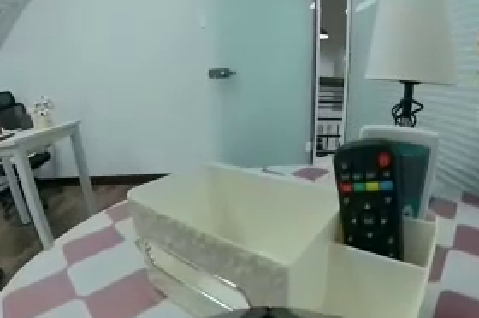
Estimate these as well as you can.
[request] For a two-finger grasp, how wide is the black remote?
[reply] 4.3 centimeters
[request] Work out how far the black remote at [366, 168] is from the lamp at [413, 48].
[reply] 29.2 centimeters
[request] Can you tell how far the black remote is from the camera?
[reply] 17.2 centimeters
